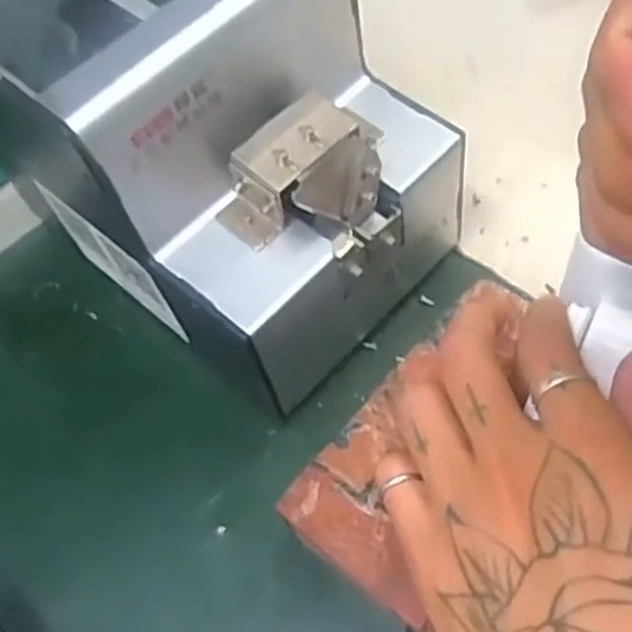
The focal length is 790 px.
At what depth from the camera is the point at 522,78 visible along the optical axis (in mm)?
436

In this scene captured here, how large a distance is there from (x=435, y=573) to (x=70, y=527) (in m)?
0.173

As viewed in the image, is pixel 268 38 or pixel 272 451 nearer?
pixel 268 38

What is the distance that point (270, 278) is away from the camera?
0.298 meters

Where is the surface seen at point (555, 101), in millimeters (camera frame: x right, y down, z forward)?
(130, -116, 421)

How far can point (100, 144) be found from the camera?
10.43 inches

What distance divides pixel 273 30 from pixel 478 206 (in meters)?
0.145

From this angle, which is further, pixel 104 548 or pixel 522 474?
pixel 104 548

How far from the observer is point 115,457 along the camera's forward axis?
356 mm

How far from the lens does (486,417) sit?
24.1 centimetres

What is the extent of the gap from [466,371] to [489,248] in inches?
5.66

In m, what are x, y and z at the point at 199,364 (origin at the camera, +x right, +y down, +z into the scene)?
(-0.052, 0.022, 0.366)

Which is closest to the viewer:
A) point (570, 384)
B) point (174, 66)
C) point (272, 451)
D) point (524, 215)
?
point (570, 384)

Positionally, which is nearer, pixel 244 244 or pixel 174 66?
pixel 174 66

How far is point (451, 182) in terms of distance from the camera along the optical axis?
1.119 ft

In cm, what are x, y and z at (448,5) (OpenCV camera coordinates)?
(7.9, -18.2, 46.5)

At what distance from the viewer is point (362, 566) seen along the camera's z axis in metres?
0.278

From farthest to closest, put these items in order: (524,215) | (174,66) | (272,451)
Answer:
(524,215) > (272,451) > (174,66)

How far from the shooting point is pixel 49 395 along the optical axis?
0.375m

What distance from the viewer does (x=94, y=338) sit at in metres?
0.387

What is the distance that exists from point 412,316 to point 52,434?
171 millimetres

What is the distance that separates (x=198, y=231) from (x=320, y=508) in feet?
0.375

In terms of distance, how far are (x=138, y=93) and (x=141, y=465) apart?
0.162 meters
